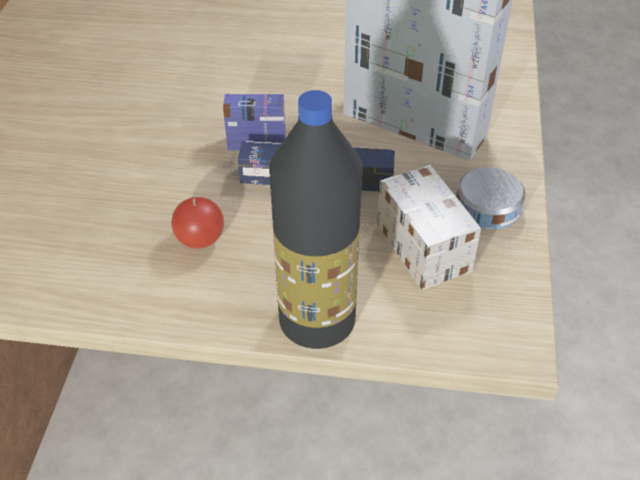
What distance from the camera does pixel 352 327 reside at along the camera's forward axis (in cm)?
94.4

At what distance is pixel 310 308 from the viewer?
0.878m

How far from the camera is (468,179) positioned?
106.4 cm

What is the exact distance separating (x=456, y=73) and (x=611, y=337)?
1070 mm

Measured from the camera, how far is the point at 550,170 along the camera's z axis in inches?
89.74

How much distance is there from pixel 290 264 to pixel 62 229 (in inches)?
14.49

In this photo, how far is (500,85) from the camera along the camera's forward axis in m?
1.252

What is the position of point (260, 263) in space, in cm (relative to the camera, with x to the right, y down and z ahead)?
(-7.2, 2.8, 101.7)

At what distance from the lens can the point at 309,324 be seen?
0.899m

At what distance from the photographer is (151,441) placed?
1.731 m

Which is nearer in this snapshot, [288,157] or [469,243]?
[288,157]

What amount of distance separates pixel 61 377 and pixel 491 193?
1136 millimetres

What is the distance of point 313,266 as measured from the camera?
2.717 feet

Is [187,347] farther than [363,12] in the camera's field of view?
No

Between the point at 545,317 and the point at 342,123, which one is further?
the point at 342,123

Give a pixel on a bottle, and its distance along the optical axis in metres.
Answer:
(316, 226), 0.786 metres

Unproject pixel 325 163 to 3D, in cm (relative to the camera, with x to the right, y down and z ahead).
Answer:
(0.5, -6.8, 75.0)

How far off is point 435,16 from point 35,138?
57.5 cm
